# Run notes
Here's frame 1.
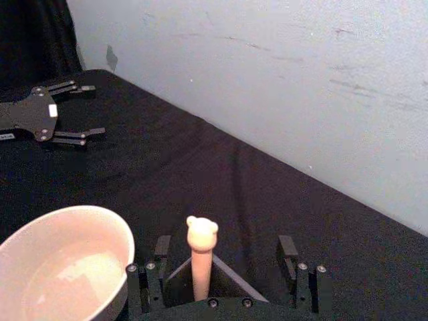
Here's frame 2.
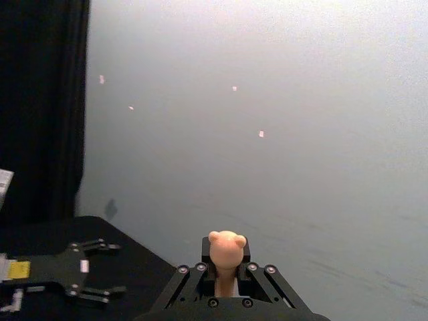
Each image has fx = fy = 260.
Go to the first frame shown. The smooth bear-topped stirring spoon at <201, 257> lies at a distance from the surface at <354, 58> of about 301 mm.
